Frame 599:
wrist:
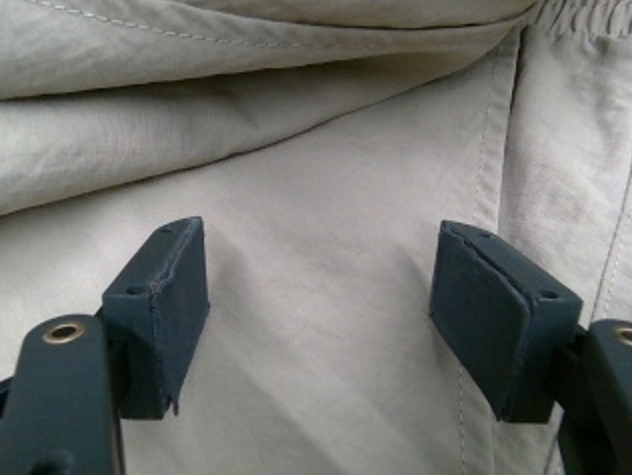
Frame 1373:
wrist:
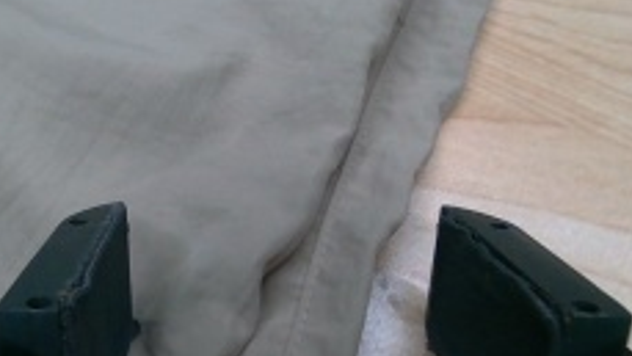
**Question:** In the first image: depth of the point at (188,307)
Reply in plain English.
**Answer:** It's 8.9 centimeters away.

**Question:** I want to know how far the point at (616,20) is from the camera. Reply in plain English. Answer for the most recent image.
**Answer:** The depth is 15.8 centimeters.

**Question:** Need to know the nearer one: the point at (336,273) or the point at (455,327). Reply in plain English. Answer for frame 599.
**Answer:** The point at (455,327), I think.

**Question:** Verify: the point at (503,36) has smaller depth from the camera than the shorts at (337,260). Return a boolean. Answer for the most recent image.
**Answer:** False

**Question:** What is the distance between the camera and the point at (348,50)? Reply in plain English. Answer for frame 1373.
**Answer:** I'd estimate 13.6 centimeters.

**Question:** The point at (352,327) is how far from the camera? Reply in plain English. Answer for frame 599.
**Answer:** That's 12.7 centimeters.

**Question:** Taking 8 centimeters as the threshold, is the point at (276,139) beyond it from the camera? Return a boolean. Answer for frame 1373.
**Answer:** True

